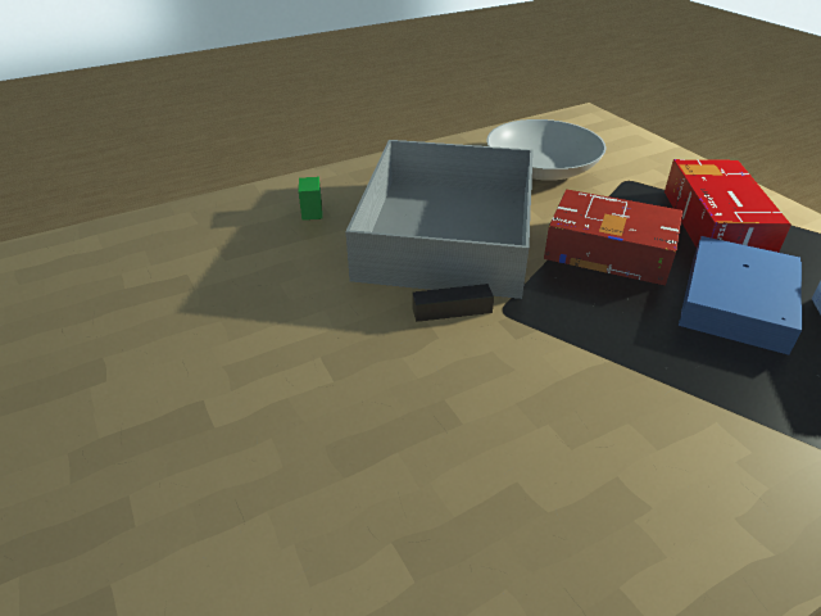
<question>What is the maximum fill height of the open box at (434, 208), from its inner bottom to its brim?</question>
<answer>approximately 7 cm</answer>
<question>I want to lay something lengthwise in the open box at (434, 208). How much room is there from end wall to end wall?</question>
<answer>approximately 26 cm</answer>
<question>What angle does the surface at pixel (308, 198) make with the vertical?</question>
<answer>approximately 1°</answer>
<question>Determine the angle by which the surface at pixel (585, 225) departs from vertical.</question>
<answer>approximately 89°</answer>
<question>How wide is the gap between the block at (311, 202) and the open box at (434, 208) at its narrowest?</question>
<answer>approximately 8 cm</answer>
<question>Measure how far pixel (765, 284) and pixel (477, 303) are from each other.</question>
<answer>approximately 34 cm</answer>
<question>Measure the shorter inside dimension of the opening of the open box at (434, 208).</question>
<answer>approximately 21 cm</answer>
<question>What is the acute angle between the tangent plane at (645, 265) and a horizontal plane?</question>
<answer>approximately 90°</answer>
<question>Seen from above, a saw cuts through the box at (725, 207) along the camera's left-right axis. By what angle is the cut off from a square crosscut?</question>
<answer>approximately 2°</answer>
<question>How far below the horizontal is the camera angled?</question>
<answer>approximately 39°</answer>
